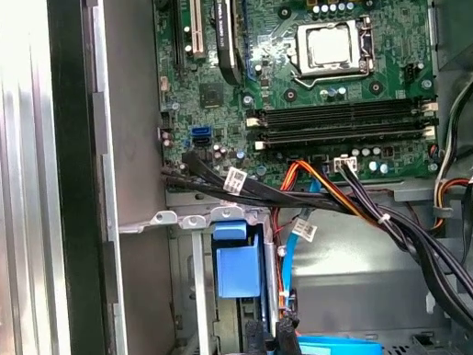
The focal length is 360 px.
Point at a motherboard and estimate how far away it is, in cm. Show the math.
Location: (287, 64)
Opposite edges: (159, 78), (433, 73)
Size in pixels = √((433 − 159)² + (78 − 73)²) = 274 px
True size ≈ 24.3 cm
Depth = focal length × true size ÷ size in pixels = 360 × 24.3 ÷ 274 = 31.9 cm
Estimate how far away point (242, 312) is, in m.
0.194
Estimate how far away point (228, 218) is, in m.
0.188
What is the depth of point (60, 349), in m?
0.362
